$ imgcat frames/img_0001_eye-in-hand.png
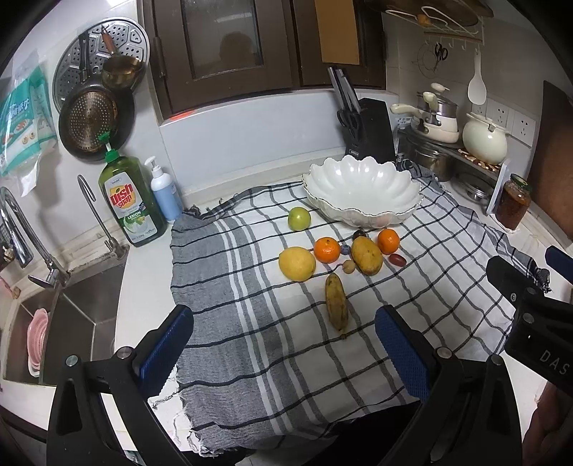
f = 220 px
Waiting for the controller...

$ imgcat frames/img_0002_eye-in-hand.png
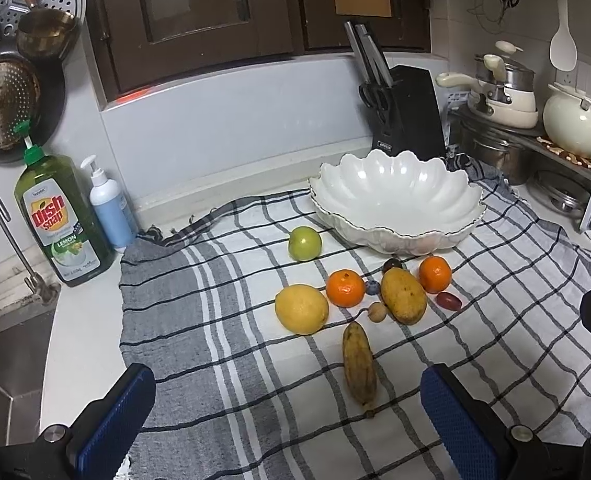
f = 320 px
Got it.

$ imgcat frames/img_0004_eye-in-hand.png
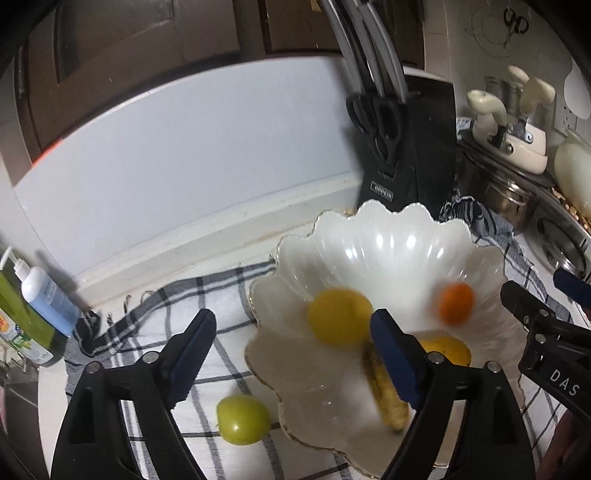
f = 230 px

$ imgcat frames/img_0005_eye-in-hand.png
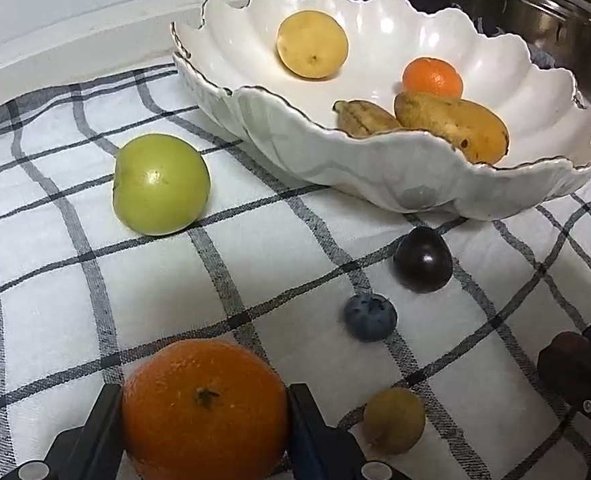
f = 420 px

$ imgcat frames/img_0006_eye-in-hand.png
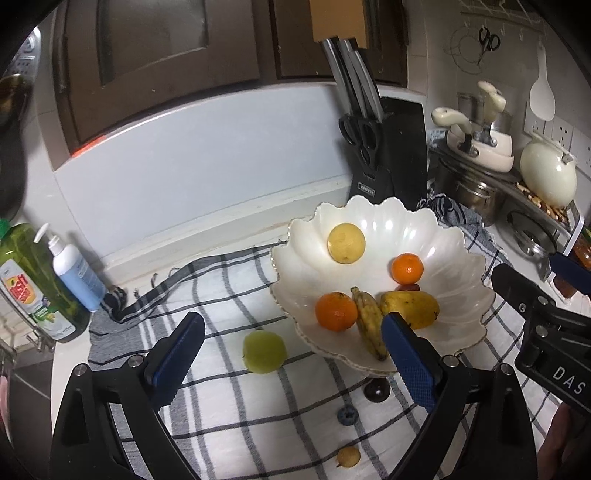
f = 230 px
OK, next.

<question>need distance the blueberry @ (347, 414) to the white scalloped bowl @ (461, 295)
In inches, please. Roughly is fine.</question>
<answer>about 8 in</answer>
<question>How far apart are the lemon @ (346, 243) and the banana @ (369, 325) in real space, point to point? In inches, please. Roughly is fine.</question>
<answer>about 5 in</answer>
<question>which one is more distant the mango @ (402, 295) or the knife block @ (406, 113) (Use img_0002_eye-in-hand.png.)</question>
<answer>the knife block</answer>
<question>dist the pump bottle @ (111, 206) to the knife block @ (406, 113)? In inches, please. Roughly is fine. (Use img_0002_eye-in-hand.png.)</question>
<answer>about 22 in</answer>
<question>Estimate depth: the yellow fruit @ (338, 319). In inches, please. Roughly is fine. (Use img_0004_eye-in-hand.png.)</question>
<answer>about 7 in</answer>
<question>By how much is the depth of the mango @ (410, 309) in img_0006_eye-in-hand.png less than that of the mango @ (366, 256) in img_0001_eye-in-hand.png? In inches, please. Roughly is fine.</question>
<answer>5 in</answer>
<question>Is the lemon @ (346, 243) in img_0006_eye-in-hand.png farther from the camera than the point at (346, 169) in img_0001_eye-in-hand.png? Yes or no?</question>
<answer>no</answer>
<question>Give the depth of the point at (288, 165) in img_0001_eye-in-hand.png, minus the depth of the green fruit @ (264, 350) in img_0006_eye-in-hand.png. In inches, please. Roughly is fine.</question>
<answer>16 in</answer>
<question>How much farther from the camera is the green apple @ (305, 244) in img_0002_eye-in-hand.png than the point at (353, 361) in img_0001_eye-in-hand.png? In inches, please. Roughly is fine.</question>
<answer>7 in</answer>
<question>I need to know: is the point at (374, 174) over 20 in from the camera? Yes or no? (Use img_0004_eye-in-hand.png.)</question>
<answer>no</answer>
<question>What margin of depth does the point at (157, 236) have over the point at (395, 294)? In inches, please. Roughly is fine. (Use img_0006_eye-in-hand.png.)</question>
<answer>about 4 in</answer>
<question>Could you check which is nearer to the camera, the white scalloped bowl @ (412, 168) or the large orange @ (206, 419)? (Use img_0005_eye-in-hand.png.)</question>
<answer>the large orange</answer>
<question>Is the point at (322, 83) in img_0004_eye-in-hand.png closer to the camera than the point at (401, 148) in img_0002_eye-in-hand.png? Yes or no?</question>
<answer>yes</answer>
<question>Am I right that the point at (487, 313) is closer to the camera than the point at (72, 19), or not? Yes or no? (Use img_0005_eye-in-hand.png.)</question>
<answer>yes</answer>
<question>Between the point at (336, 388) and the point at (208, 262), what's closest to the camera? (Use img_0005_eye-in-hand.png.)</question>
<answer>the point at (336, 388)</answer>
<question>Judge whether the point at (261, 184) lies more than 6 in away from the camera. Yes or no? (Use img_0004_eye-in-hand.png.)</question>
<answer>yes</answer>
